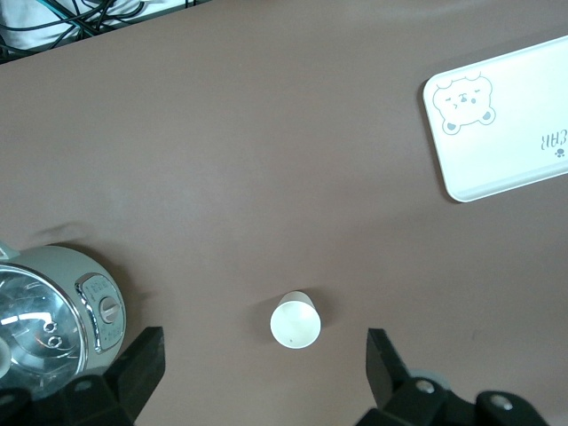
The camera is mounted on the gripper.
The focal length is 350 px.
left or right of the gripper, the cup?
=> Right.
What is the forward (approach-axis) distance from the jaw tips to the cup?
=> 357 millimeters.
